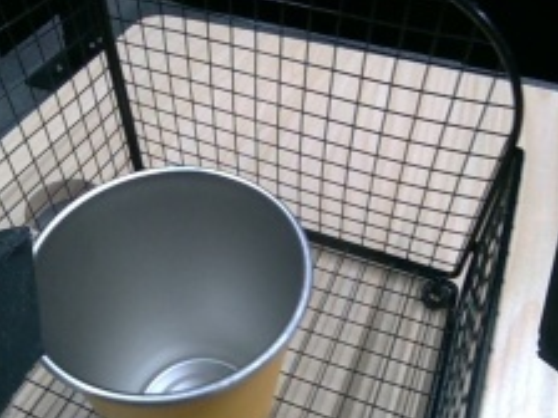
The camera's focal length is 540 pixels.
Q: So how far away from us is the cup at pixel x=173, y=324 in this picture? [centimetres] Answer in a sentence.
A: Seen from the camera, the cup at pixel x=173, y=324 lies at a depth of 23.9 cm.
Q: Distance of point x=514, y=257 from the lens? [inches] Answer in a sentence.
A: In this image, the depth of point x=514, y=257 is roughly 12.6 in.
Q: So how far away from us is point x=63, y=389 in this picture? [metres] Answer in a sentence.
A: Along the camera's viewing axis, point x=63, y=389 is 0.257 m out.
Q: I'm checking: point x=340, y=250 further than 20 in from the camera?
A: nope
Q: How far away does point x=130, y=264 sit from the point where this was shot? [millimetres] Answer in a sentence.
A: Point x=130, y=264 appears at a camera distance of 204 mm.
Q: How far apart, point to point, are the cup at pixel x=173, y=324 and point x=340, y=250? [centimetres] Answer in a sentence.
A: The straight-line distance between the cup at pixel x=173, y=324 and point x=340, y=250 is 11.8 cm.
